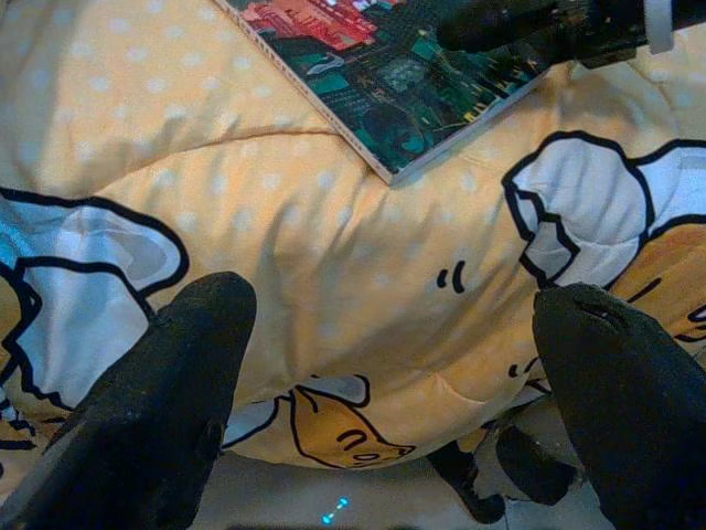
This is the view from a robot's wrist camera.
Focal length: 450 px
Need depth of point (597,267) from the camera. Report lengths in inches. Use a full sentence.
Along the camera's viewing axis, point (597,267) is 11.5 in out.
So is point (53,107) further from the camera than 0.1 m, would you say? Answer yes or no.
Yes
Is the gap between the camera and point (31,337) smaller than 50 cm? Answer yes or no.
Yes
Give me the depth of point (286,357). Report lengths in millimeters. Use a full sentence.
The depth of point (286,357) is 320 mm.
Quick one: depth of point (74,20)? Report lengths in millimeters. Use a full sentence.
Point (74,20) sits 264 mm from the camera.
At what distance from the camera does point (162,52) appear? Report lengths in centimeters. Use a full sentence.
In this image, the depth of point (162,52) is roughly 26.6 cm.
